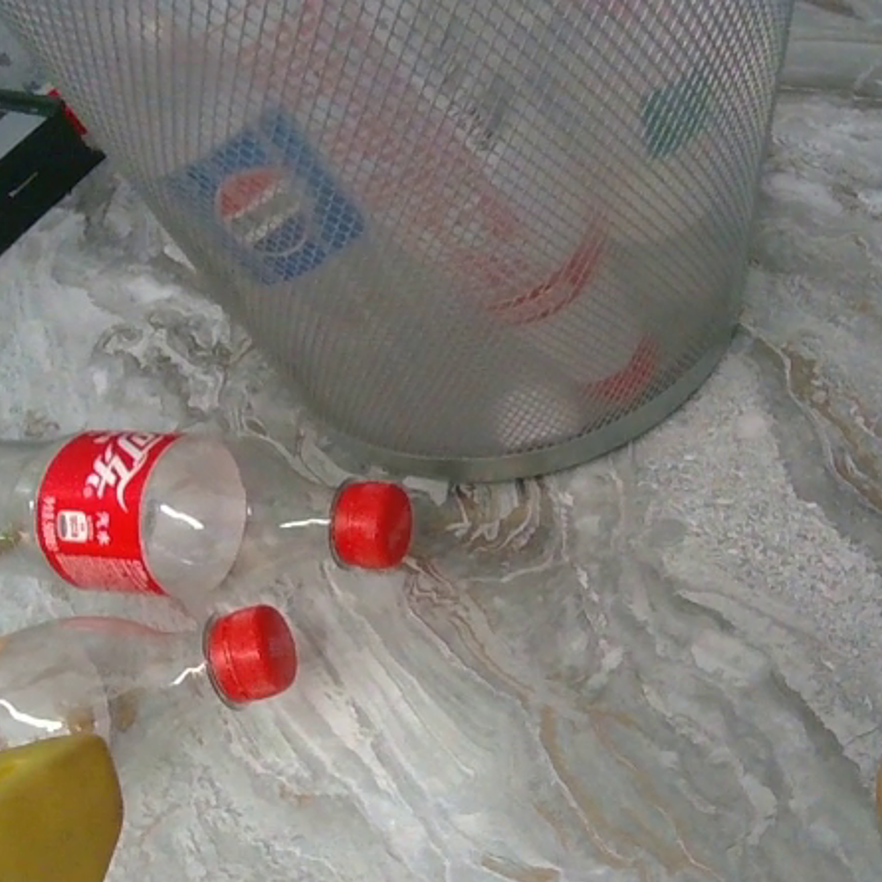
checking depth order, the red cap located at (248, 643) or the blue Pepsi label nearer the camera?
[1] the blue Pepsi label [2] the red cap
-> [1] the blue Pepsi label
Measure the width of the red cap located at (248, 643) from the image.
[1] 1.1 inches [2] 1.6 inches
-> [1] 1.1 inches
